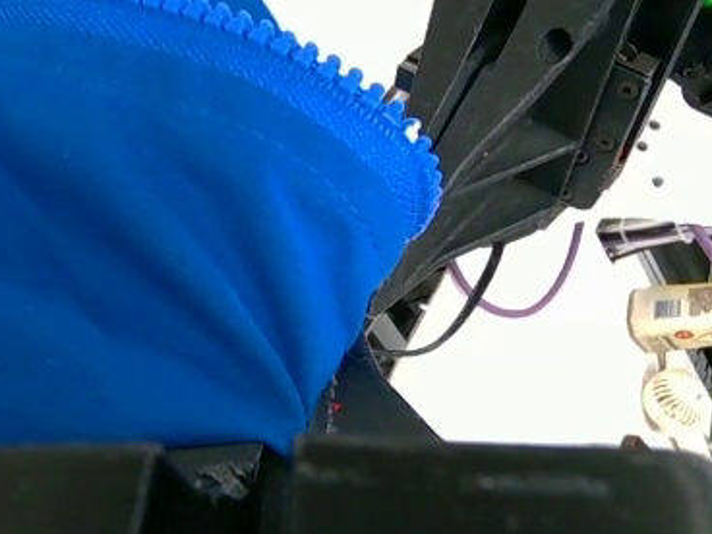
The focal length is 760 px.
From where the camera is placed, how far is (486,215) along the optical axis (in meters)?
0.221

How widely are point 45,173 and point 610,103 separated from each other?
0.534 ft

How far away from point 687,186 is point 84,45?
399 mm

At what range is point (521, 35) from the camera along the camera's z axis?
185 millimetres

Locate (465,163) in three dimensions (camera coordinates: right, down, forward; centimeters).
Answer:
(2.7, -2.6, 19.1)

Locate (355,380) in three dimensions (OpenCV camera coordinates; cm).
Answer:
(0.0, 1.6, 10.6)

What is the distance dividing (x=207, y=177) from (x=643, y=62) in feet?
0.502

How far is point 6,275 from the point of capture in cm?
9.6

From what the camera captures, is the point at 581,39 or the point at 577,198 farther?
the point at 577,198

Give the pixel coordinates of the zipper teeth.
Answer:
(213, 10)

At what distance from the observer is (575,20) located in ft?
0.589

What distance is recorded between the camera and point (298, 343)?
96 mm

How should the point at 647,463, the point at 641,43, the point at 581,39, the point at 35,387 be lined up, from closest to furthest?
the point at 647,463 → the point at 35,387 → the point at 581,39 → the point at 641,43

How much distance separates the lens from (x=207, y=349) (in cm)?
9.2

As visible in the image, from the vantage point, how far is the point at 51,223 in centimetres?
9.7

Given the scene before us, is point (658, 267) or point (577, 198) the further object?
point (658, 267)

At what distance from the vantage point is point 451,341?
572mm

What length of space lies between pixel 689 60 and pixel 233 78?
0.792 ft
